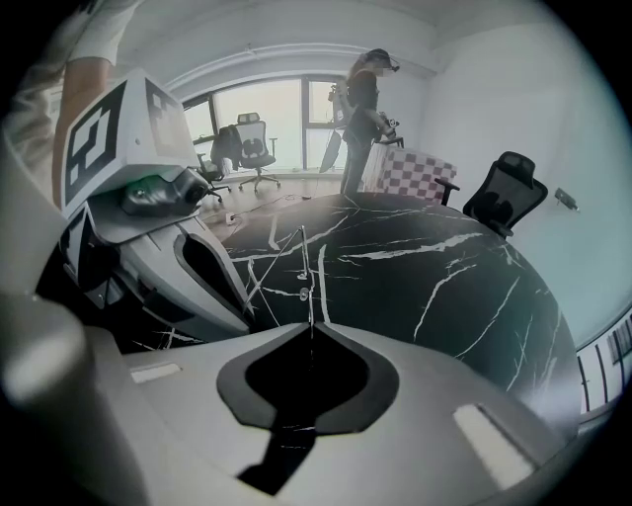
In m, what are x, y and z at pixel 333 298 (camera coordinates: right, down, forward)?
(0.022, 0.055, 0.158)

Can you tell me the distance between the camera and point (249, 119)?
192.4cm

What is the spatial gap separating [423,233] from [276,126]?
3.142m

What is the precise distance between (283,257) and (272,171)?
3.014 meters

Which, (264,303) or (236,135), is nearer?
(264,303)

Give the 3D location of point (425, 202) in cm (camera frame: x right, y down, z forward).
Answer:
(31.6, -13.3, 35.1)

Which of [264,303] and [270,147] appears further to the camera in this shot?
[270,147]

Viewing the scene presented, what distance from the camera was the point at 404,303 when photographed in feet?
0.488

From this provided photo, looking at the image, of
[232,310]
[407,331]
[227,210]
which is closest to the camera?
[232,310]

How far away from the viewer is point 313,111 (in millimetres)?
2091

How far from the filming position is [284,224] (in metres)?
0.264

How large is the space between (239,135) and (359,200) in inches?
103.52

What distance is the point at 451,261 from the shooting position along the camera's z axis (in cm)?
19.2

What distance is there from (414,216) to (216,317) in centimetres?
37.1

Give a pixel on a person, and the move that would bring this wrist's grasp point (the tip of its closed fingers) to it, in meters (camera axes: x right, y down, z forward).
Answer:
[362,119], offset (0.419, -1.126, 0.855)

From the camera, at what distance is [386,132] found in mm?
1037

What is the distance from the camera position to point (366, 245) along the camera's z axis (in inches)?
8.66

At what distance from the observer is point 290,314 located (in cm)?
14.5
